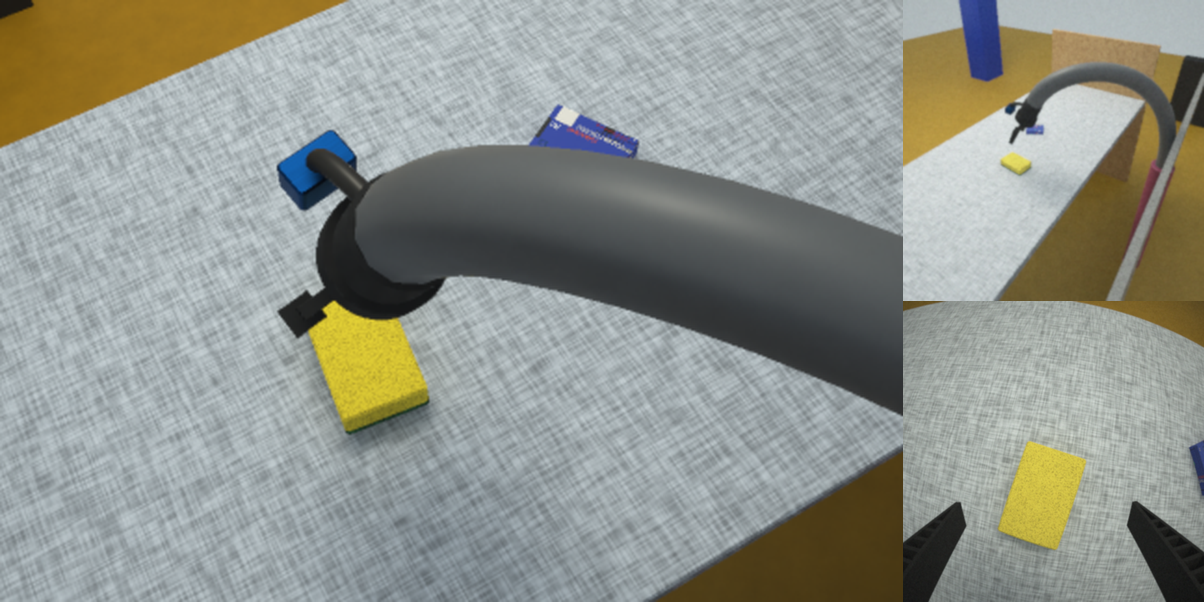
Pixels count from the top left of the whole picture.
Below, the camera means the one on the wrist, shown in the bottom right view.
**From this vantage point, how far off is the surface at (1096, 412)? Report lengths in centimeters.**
~24.8cm

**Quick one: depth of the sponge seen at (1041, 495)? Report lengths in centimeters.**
~19.6cm

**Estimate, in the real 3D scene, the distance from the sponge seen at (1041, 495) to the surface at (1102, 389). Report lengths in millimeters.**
~169mm

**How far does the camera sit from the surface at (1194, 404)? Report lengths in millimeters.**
~259mm

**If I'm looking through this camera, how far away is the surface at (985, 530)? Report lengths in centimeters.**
~21.4cm

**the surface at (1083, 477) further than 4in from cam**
yes

